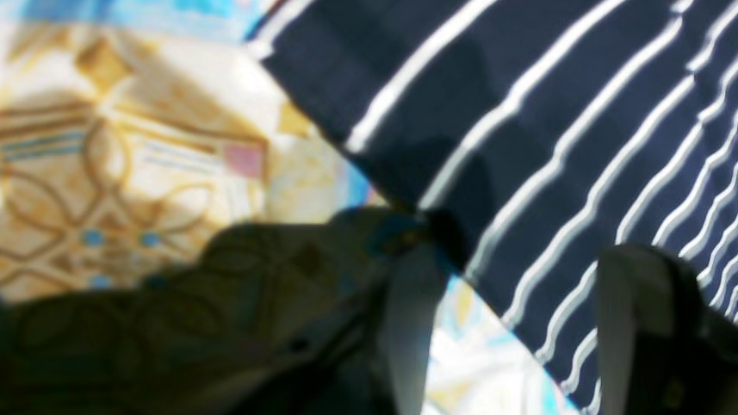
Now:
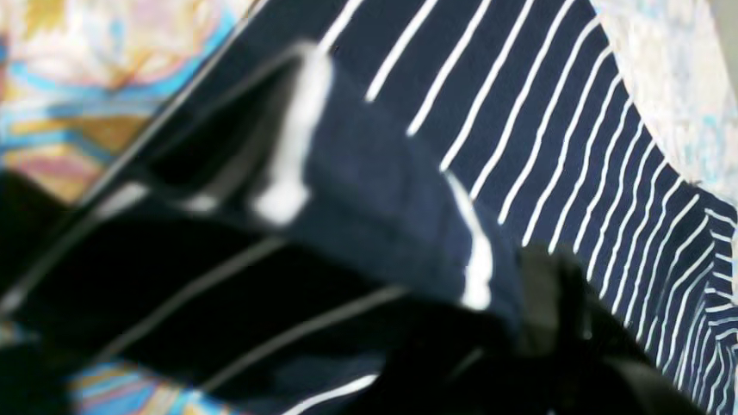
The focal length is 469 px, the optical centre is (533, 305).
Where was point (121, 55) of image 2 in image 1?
out of view
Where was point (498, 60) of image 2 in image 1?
out of view
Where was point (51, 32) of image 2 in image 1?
out of view
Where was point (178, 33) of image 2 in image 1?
out of view
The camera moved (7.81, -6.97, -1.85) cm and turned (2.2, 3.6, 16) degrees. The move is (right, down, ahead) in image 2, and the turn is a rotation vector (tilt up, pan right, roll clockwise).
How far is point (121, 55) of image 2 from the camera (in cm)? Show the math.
In image 1: out of view, so can't triangulate
Estimated depth ≈ 14.7 cm
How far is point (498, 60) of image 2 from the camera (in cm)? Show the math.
In image 1: out of view, so can't triangulate
Estimated depth ≈ 27.8 cm
